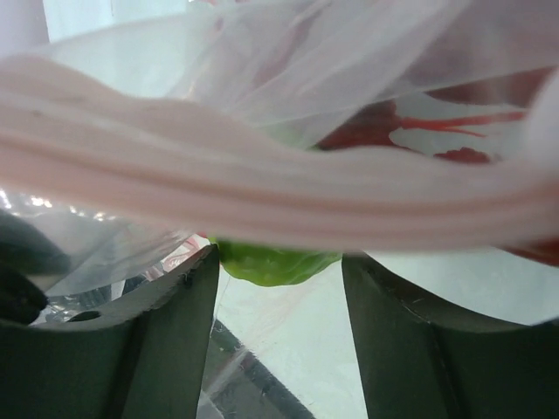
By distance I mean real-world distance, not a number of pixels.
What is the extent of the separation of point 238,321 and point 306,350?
0.102 metres

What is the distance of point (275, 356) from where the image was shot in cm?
36.0

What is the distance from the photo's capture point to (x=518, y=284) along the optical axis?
0.180 m

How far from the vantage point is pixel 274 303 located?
335mm

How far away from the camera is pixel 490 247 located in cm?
18.7

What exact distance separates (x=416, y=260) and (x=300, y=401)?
0.732 ft

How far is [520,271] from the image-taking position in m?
0.178

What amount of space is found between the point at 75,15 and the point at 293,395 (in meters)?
0.568

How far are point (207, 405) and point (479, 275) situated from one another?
1.524ft

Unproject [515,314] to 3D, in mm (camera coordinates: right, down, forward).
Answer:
(130, 58, 185)

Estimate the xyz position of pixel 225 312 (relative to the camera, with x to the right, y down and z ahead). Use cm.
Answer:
(-6.6, 12.3, 40.8)

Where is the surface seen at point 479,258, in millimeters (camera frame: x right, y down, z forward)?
(113, 28, 191)

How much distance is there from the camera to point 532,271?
0.571 feet

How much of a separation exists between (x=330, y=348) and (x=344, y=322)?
0.125 ft

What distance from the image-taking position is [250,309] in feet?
1.211

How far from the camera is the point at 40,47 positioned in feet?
1.899

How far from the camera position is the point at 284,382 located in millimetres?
361

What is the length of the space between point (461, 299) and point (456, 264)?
2.3 centimetres
